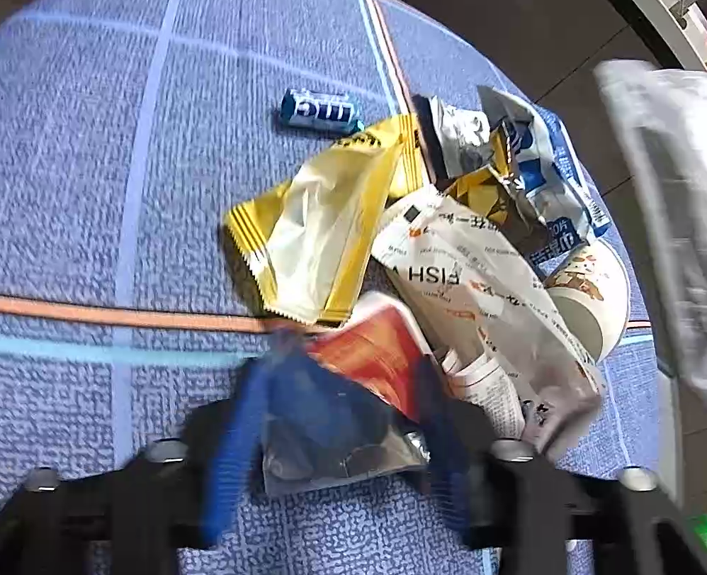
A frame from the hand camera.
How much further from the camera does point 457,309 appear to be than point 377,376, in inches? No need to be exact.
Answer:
That's about 2 in.
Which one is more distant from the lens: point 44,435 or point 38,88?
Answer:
Point 38,88, by depth.
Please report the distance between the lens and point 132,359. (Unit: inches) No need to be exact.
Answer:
Point 132,359 sits about 5 in away.
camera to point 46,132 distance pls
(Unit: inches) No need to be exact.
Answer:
Approximately 5 in.
